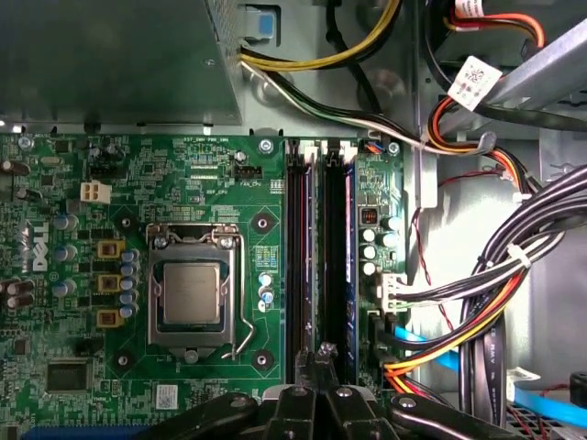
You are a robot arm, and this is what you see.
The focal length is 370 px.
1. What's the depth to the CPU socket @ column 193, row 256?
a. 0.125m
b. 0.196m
b. 0.196m
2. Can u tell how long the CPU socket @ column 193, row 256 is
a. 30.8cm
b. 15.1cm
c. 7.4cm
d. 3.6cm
c. 7.4cm
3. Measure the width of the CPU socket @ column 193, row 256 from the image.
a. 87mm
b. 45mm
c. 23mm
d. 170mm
b. 45mm
